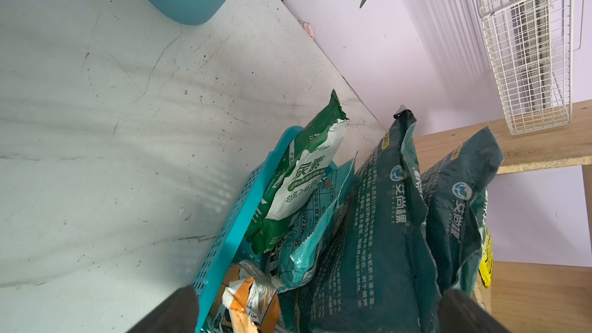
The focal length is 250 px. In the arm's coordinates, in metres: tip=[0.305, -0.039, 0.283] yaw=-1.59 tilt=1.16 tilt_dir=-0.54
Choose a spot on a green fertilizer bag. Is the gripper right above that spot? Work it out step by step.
Green fertilizer bag: at (309, 154)
Where the gripper would land: (121, 296)
Gap right in the image: about 0.068 m
Gap up in the image: about 0.110 m
Image right, in the arm's axes = (cos(yaw), sin(yaw)) = (cos(-1.59), sin(-1.59)) = (-0.019, -1.000)
Image up, in the arm's axes = (-sin(yaw), cos(yaw)) = (1.000, -0.019)
Move = gap right * image right + gap up * image up = 0.068 * (-0.019, -1.000) + 0.110 * (1.000, -0.019) = (0.109, -0.070) m
New position = tip + move = (0.305, -0.039) + (0.109, -0.070) = (0.414, -0.109) m
Length of the move = sqrt(0.109^2 + (-0.070)^2) = 0.130 m
Lined up (within 0.02 m)? 0.130 >= 0.02, so no
